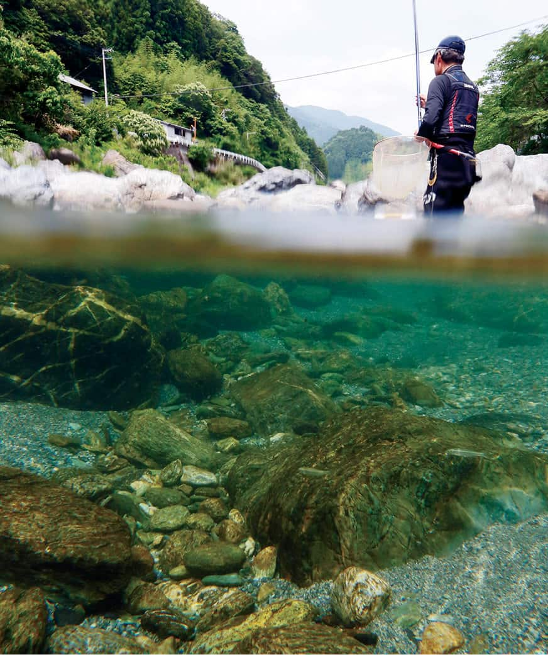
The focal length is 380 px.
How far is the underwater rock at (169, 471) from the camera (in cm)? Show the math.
Endpoints: (172, 461), (172, 486)
Actual size: about 30.6 cm
Size in pixels = 486 - 461 = 25 px
Depth = focal length * actual size / size in pixels = 380 * 30.6 / 25 = 465.1 cm
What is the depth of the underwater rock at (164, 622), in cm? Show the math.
Endpoints: (140, 620), (194, 627)
Actual size: about 39.4 cm
Size in pixels = sqrt((194 - 140)^2 + (627 - 620)^2) = 54 px
Depth = focal length * actual size / size in pixels = 380 * 39.4 / 54 = 277.3 cm
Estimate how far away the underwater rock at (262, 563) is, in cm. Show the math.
Endpoints: (265, 547), (265, 578)
Actual size: about 27.6 cm
Size in pixels = 578 - 547 = 31 px
Depth = focal length * actual size / size in pixels = 380 * 27.6 / 31 = 338.3 cm
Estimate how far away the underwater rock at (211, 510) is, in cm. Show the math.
Endpoints: (201, 501), (227, 516)
Actual size: about 32.2 cm
Size in pixels = sqrt((227 - 201)^2 + (516 - 501)^2) = 30 px
Depth = focal length * actual size / size in pixels = 380 * 32.2 / 30 = 407.9 cm
